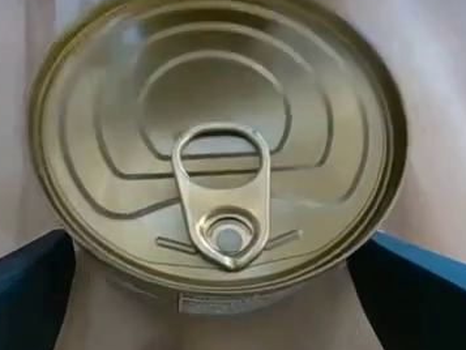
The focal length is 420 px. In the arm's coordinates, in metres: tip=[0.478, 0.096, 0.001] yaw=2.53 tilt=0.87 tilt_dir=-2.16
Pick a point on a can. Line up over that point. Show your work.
Can: pixel (214, 145)
Spot straight below the gripper: (218, 243)
Error right in the image ~ -0.001 m
Error up in the image ~ 0.012 m
Image right, in the arm's axes = (cos(yaw), sin(yaw)) = (cos(2.53), sin(2.53)) = (-0.819, 0.574)
Image up, in the arm's axes = (-sin(yaw), cos(yaw)) = (-0.574, -0.819)
Move = error right * image right + error up * image up = -0.001 * (-0.819, 0.574) + 0.012 * (-0.574, -0.819) = (-0.006, -0.010) m
Goal = tip + move = (0.478, 0.096) + (-0.006, -0.010) = (0.472, 0.086) m
Length of the move = sqrt((-0.006)**2 + (-0.010)**2) = 0.012 m
Lined up before the move (within 0.02 m)? 0.012 < 0.02, so yes
